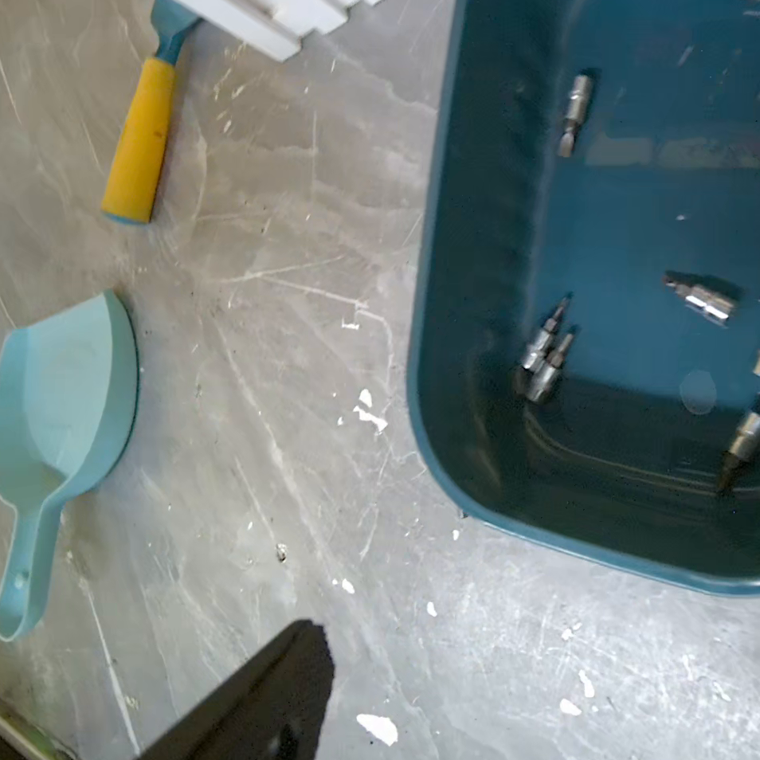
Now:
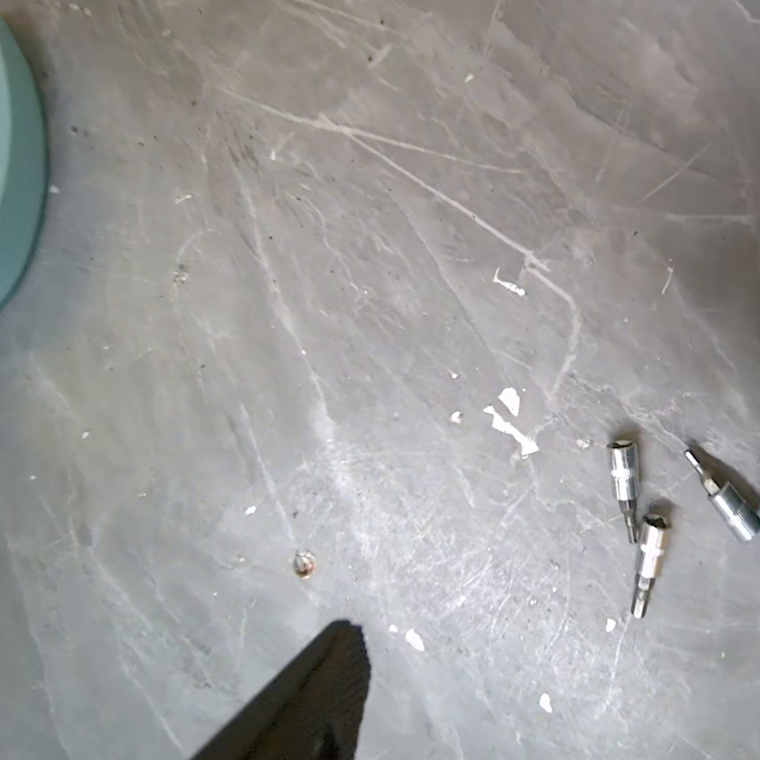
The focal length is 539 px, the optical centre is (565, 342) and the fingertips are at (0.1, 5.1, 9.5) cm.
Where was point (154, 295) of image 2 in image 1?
[189, 409]
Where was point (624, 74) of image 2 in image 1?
[380, 175]
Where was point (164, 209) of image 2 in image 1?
[188, 357]
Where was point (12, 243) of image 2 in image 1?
[123, 405]
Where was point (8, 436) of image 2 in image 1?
[137, 523]
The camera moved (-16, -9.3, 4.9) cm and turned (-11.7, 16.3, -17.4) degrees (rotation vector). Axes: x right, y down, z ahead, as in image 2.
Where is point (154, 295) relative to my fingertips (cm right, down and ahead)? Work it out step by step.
Match in image 1: (189, 409)
Lens distortion: small
With the camera's turn undone = (189, 409) rotated by (11.7, -16.3, 17.4) degrees = (-101, 120)
Shift in x = -101 − 154 = -255 px
Pixels from centre = -101 − 565 = -666 px
Depth = (focal length × move right − pixels from centre × move ahead) ÷ shift = (539 × (-16) − (-666) × 4.9) ÷ (-255) = (-8624 − (-3263.4)) ÷ (-255) = -5360.6 ÷ (-255) = 21.0 cm
Right of the camera ≈ -16.1 cm
Down from the camera ≈ -1.7 cm
Offset = (right, down, depth) − fingertips = (-16.1, -1.7, 21.0) − (0.1, 5.1, 9.5) = (-16.2, -6.8, 11.5) cm
Between the fingers? no
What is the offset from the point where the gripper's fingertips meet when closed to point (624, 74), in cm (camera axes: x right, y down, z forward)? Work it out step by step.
Match in image 1: (380, 175)
Lens distortion: small
With the camera's turn undone = (380, 175) rotated by (11.7, -16.3, 17.4) degrees = (251, -82)
Shift in x = 251 − 624 = -373 px
Pixels from centre = 251 − 565 = -314 px
Depth = (focal length × move right − pixels from centre × move ahead) ÷ shift = (539 × (-16) − (-314) × 4.9) ÷ (-373) = (-8624 − (-1538.6)) ÷ (-373) = -7085.4 ÷ (-373) = 19.0 cm
Right of the camera ≈ 2.1 cm
Down from the camera ≈ -8.8 cm
Offset = (right, down, depth) − fingertips = (2.1, -8.8, 19.0) − (0.1, 5.1, 9.5) = (2.0, -13.9, 9.5) cm
Between the fingers? no
